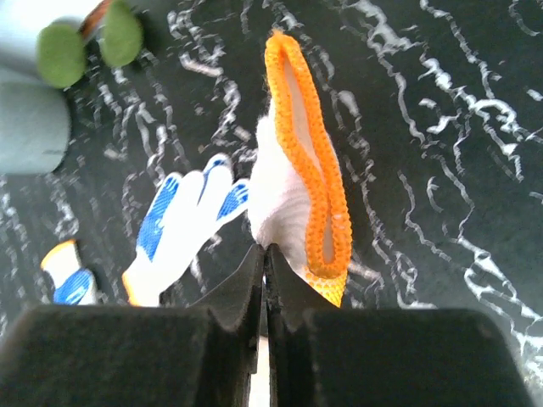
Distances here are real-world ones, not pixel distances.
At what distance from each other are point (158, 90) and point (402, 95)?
27.8cm

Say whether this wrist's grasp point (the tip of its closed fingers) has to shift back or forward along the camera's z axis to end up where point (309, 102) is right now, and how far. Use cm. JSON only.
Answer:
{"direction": "back", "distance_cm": 2.5}

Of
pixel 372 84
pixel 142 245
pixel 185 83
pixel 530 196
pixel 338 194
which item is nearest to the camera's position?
pixel 338 194

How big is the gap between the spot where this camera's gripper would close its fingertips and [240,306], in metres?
0.072

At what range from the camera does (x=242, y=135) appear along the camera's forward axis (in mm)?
346

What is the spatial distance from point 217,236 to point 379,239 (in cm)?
17.2

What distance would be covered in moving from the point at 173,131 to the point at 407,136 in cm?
25.6

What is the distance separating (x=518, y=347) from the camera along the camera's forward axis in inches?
9.61

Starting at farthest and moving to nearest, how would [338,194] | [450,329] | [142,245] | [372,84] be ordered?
[142,245]
[372,84]
[338,194]
[450,329]

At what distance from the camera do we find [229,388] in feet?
0.170

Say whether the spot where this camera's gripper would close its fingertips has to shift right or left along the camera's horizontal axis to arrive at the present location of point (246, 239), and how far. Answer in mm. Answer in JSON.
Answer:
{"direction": "left", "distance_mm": 24}

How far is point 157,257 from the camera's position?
15.64 inches

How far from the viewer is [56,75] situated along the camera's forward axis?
1.485 feet

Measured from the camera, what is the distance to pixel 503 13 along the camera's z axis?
239mm

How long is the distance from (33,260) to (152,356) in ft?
2.112

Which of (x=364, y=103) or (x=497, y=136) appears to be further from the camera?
(x=364, y=103)

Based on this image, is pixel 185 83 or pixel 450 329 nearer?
pixel 450 329

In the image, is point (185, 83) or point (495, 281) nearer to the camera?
point (495, 281)

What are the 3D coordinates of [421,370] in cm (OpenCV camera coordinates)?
(1.3, 1.5, 2.9)

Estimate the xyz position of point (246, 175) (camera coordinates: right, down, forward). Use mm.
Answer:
(-26, -32, 345)

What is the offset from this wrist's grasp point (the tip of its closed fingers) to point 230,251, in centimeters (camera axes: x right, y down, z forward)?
(-4.3, 2.8, 21.0)

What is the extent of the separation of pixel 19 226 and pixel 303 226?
619 mm

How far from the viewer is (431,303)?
0.270 meters

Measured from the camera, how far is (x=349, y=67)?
0.292 m

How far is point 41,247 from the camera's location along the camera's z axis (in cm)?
53.0

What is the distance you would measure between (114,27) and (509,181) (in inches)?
17.14

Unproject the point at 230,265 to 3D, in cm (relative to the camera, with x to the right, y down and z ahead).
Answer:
(-4.5, 6.3, 36.0)
